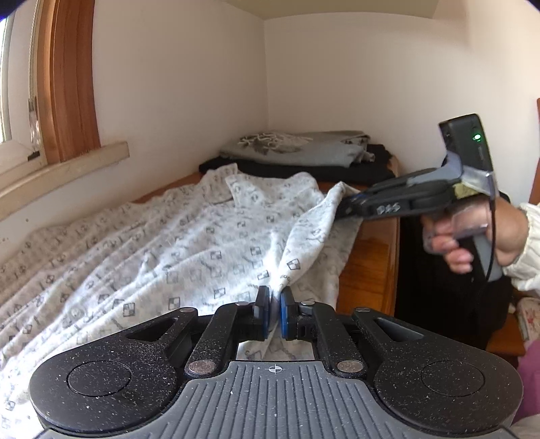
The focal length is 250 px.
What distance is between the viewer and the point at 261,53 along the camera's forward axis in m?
0.663

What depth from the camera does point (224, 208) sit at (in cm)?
33.4

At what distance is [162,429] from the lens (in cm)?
3.5

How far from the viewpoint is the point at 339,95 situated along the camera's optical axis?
0.665m

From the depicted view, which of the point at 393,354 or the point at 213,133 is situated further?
the point at 213,133

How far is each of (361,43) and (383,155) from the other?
35.7cm

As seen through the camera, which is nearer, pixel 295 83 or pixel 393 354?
pixel 393 354

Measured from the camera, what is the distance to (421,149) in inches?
24.87

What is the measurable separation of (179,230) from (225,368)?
0.816 feet

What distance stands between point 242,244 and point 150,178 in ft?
1.014

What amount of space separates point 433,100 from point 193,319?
0.779m

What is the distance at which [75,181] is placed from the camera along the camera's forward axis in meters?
0.289

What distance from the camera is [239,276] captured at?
20.2cm

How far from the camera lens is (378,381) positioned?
0.168 feet

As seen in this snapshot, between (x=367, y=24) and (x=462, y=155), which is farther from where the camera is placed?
(x=367, y=24)

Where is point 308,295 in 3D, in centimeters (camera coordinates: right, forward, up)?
(2.3, 17.0, -4.5)

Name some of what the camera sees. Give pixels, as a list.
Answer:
- pale window sill (68, 172)
- folded black garment (304, 169)

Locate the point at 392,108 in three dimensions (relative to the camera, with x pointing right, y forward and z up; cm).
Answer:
(33.8, 61.6, 35.7)
